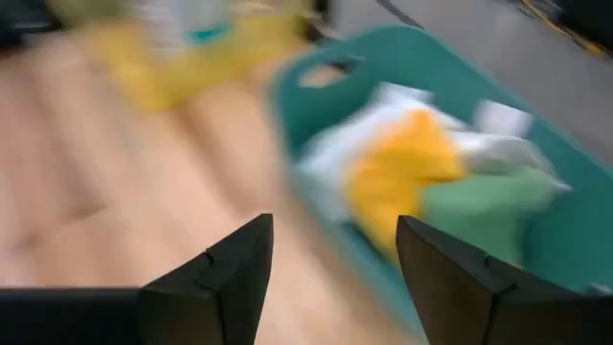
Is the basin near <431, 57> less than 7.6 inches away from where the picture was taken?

no

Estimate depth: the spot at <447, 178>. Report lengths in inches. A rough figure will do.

10 inches

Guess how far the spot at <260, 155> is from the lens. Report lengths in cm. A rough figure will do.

35 centimeters

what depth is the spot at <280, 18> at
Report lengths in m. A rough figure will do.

0.40 meters

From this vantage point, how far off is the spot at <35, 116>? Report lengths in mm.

351 millimeters

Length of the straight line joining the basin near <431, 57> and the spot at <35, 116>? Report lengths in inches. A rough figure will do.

17 inches

